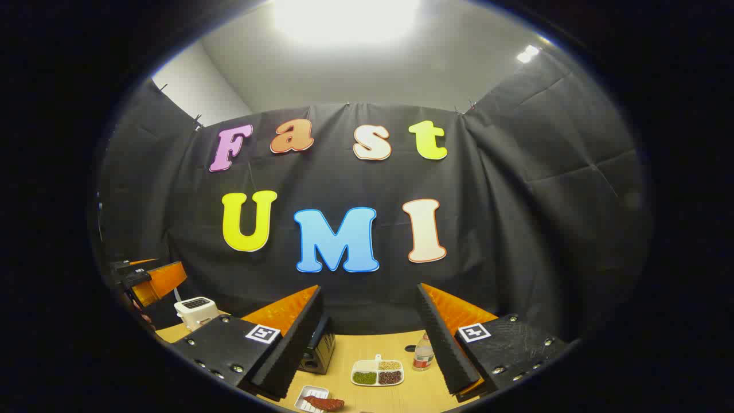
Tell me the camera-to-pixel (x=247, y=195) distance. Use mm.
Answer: It's 754 mm away.
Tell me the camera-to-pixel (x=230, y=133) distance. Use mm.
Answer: I'd estimate 782 mm.
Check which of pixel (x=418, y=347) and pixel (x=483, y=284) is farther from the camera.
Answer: Pixel (x=483, y=284) sits farther back.
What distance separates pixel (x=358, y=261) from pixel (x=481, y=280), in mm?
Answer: That's roughly 578 mm.
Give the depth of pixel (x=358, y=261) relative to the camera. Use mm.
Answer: Roughly 727 mm from the viewpoint.
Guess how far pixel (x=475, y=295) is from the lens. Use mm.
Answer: Pixel (x=475, y=295) sits about 660 mm away.
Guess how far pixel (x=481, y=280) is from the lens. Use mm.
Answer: That's 674 mm.
